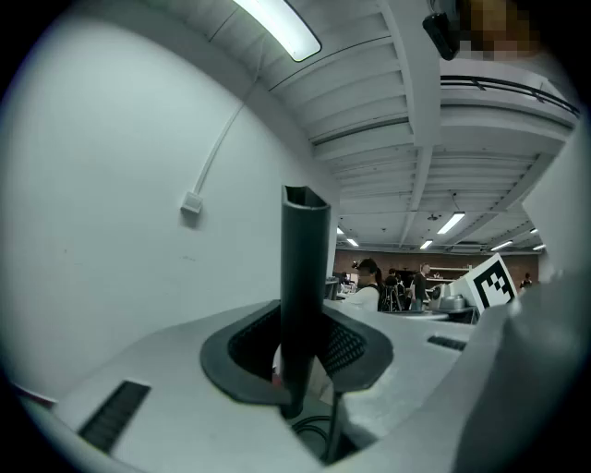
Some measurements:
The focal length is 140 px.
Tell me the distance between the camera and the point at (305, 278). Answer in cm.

About 8 cm from the camera.

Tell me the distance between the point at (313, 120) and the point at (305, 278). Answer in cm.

Around 182 cm, point to point.

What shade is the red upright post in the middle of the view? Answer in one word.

Black

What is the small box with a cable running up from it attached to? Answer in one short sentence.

The small box is attached to the white wall on the left.

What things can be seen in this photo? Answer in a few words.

Wall, ceiling lights, people, dark post, square marker, cables

